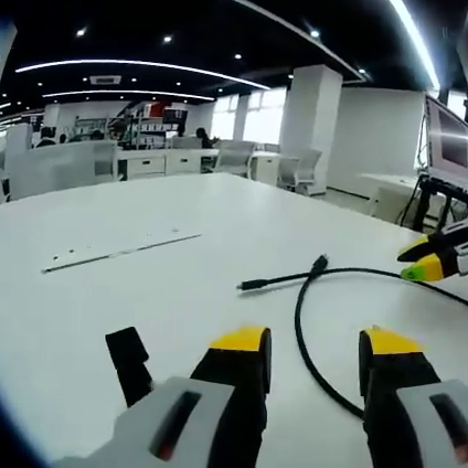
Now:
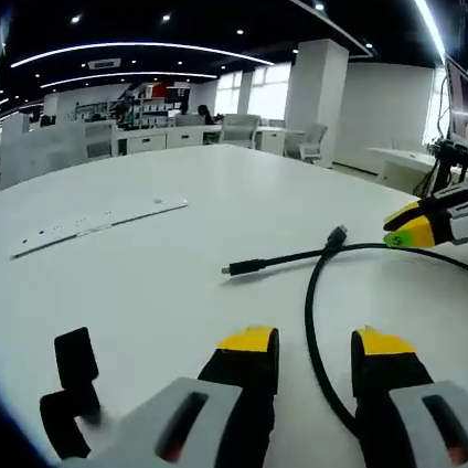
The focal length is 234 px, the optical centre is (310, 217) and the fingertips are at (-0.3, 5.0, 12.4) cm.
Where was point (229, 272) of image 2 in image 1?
[241, 288]
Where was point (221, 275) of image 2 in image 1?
[235, 290]
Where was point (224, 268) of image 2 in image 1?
[238, 285]
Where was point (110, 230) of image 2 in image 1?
[137, 253]
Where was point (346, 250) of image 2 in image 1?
[327, 273]
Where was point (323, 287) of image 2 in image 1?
[310, 302]
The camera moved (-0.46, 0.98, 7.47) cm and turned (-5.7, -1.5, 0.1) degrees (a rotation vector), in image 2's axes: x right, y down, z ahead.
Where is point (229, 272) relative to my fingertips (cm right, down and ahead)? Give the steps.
In image 1: (241, 288)
Lens distortion: small
Without the rotation = (241, 288) rotated by (5.7, 1.5, -0.1) degrees = (249, 263)
Parallax in x = 249 - 229 = 20 px
Pixels from centre = 249 - 310 = -61 px
Depth = (focal length * move right - pixels from centre * move ahead) / parallax = (234 * (-0.46) - (-61) * 7.47) / 20 = (-107.64 - (-455.67)) / 20 = 348.03 / 20 = 17.4 cm
Right of the camera: about -6.4 cm
Down from the camera: about 4.3 cm
Offset = (right, down, depth) - fingertips = (-6.4, 4.3, 17.4) - (-0.3, 5.0, 12.4) = (-6.1, -0.7, 5.0) cm
Is that point where the fingertips would close? no
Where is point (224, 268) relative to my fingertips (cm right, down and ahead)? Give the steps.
In image 1: (238, 285)
Lens distortion: small
Without the rotation = (238, 285) rotated by (5.7, 1.5, -0.1) degrees = (246, 260)
Parallax in x = 246 - 224 = 22 px
Pixels from centre = 246 - 310 = -64 px
Depth = (focal length * move right - pixels from centre * move ahead) / parallax = (234 * (-0.46) - (-64) * 7.47) / 22 = (-107.64 - (-478.08)) / 22 = 370.44 / 22 = 16.8 cm
Right of the camera: about -6.6 cm
Down from the camera: about 3.9 cm
Offset = (right, down, depth) - fingertips = (-6.6, 3.9, 16.8) - (-0.3, 5.0, 12.4) = (-6.3, -1.1, 4.4) cm
Is that point where the fingertips would close? no
